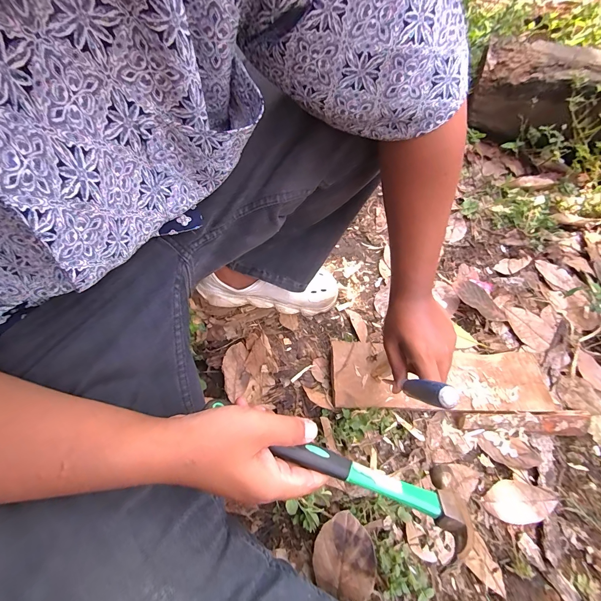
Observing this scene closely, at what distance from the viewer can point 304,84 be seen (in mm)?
245

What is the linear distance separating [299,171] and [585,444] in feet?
2.230

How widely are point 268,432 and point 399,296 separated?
9.54 inches

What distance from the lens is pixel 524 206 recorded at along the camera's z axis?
781 mm

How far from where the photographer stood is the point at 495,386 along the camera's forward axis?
0.570m

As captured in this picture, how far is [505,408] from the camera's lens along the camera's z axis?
55.3 cm

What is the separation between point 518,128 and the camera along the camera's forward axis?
0.880 metres

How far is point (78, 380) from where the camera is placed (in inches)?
10.62

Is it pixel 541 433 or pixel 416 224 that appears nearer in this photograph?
pixel 416 224

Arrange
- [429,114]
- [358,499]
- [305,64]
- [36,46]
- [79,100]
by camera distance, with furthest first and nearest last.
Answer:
[358,499], [429,114], [305,64], [79,100], [36,46]

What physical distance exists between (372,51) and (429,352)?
0.306 meters

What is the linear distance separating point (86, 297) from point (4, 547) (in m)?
0.183

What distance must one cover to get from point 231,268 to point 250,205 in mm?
200

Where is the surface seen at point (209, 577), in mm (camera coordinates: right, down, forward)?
(-73, 222, 256)

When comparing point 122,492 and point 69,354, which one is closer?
point 122,492

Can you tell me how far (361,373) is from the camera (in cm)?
55.4

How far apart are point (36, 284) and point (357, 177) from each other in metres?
0.329

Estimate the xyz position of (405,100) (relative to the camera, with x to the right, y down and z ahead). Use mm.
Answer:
(82, -156, 249)

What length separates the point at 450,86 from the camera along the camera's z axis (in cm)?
25.0

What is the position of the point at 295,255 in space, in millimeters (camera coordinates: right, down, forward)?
(-9, -74, 521)

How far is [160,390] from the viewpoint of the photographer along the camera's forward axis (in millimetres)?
319

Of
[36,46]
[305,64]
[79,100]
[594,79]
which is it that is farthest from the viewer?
[594,79]

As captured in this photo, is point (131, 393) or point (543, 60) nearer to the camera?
point (131, 393)
